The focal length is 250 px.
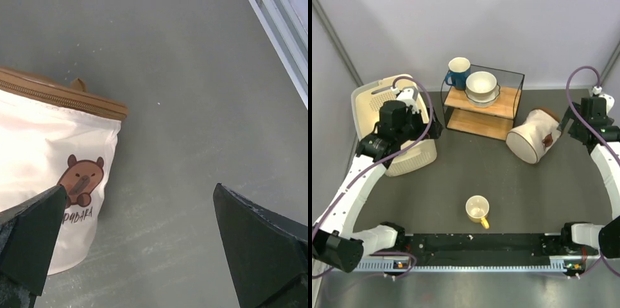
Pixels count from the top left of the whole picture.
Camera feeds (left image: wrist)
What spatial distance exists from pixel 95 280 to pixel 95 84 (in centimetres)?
28.6

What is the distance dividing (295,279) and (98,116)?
0.197 metres

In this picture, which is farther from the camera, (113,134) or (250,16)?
(250,16)

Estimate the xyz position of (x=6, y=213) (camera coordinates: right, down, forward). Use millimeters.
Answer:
(-60, 24, 98)

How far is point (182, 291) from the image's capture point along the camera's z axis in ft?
1.155

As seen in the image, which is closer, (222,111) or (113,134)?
(113,134)

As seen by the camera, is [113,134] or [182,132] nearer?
[113,134]

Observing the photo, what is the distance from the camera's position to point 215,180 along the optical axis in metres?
0.349

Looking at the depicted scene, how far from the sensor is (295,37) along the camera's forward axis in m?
0.341

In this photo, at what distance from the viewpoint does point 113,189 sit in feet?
1.177

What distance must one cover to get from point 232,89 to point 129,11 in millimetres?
183

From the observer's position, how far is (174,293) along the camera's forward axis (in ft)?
1.158

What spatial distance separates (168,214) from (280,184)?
15.7 cm

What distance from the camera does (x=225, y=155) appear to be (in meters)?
0.347

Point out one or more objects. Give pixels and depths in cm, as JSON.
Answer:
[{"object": "laundry bag", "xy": [24, 147], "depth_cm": 20.3}]

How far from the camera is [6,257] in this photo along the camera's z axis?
0.084 m

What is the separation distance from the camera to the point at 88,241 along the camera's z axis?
10.63 inches

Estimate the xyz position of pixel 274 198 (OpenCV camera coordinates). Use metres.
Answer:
(0.163, 0.060, 0.343)
